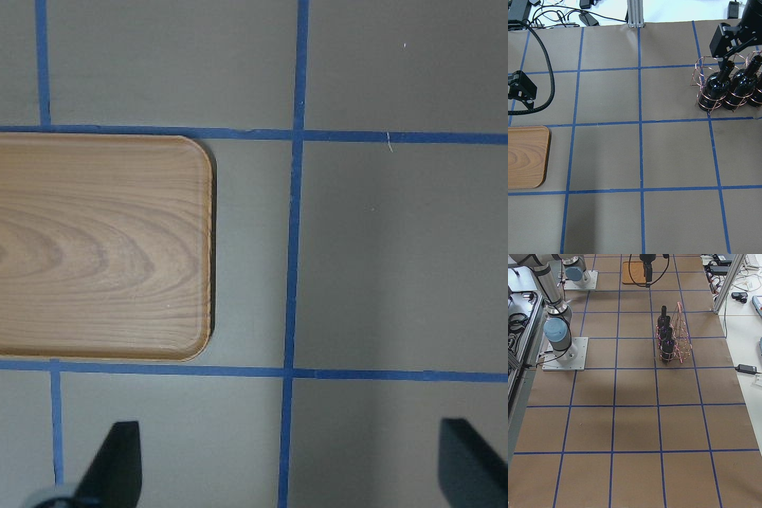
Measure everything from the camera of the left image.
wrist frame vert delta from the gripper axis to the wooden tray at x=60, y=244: up: 3.4 cm
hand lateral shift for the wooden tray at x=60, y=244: left: 19.9 cm
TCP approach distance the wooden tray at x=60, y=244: 33.2 cm
